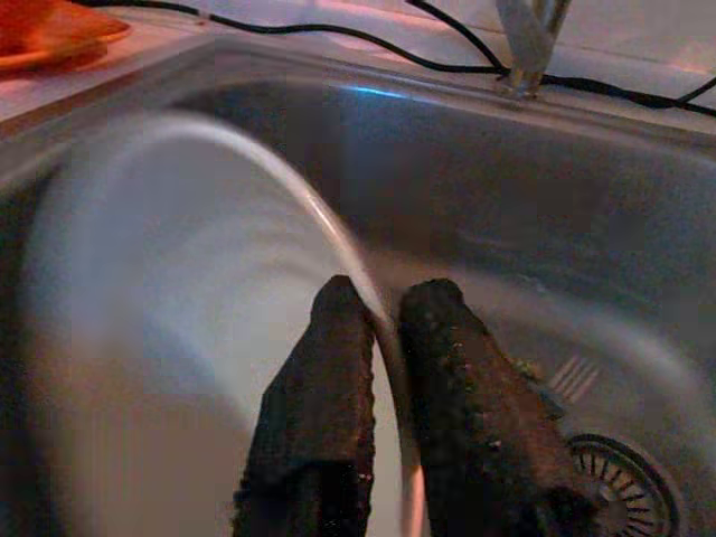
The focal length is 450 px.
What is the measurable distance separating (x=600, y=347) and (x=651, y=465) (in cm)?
10.4

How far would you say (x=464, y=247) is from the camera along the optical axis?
42.5cm

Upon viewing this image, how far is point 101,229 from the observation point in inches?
6.26

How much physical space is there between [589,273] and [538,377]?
0.354 feet

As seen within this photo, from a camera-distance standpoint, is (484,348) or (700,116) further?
(700,116)

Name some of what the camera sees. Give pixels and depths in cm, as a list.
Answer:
- bowl [169,303]: 16.1 cm

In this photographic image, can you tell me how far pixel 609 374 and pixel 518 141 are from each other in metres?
0.219

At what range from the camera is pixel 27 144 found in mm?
201

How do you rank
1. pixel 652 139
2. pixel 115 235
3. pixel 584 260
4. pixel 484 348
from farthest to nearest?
pixel 584 260 > pixel 652 139 > pixel 115 235 > pixel 484 348

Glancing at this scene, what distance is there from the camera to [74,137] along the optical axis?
0.219 meters

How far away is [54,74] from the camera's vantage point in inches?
10.94

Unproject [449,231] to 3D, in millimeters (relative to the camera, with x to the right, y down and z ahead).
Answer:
(85, -32, 418)

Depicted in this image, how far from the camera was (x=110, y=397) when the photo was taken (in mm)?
163

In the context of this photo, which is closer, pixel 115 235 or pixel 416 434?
pixel 416 434

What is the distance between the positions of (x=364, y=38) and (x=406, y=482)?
1.386ft

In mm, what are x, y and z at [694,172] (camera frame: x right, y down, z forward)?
(260, -72, 345)

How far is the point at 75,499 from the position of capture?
157 mm

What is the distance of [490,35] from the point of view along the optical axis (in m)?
0.406
